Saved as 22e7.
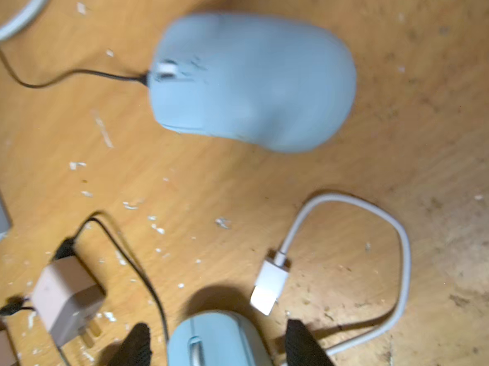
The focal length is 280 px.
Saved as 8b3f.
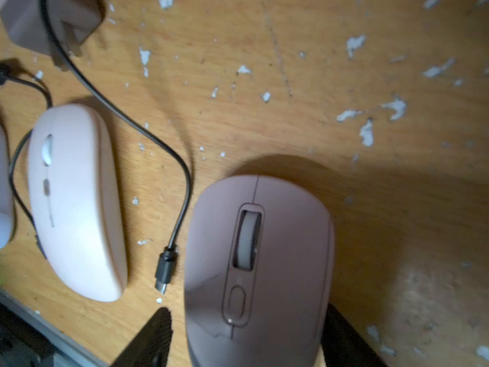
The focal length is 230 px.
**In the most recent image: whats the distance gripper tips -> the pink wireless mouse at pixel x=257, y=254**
3.5 cm

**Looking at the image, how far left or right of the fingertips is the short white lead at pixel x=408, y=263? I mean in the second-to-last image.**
8.9 cm to the right

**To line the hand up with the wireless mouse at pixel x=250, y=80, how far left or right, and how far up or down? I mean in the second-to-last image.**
1.6 cm to the right, 6.9 cm up

